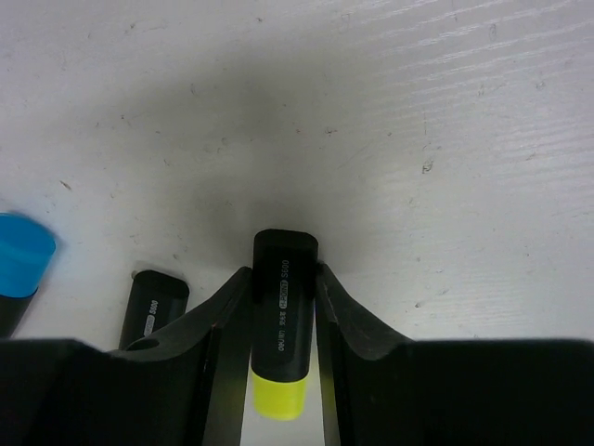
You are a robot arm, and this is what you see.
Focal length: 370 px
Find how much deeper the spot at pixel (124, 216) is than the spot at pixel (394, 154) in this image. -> The spot at pixel (124, 216) is 2.4 centimeters farther back.
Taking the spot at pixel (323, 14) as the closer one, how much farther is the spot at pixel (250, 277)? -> It's 2.8 centimeters farther away.
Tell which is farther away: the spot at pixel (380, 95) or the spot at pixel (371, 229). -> The spot at pixel (371, 229) is deeper.
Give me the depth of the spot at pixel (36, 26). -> It's 10.9 centimeters away.
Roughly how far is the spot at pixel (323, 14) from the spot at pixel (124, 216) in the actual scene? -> They're about 10.3 centimeters apart.
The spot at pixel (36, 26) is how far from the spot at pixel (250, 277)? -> Somewhere around 10.1 centimeters.
